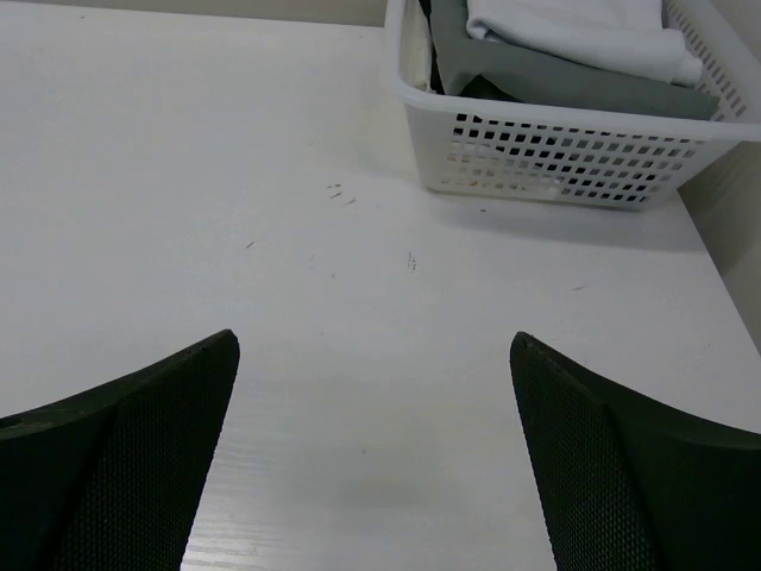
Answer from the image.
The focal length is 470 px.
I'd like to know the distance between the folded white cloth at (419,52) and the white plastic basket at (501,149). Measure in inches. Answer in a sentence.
The distance is about 4.2in.
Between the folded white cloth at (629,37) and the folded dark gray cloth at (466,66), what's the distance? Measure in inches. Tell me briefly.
About 4.6in, straight-line.
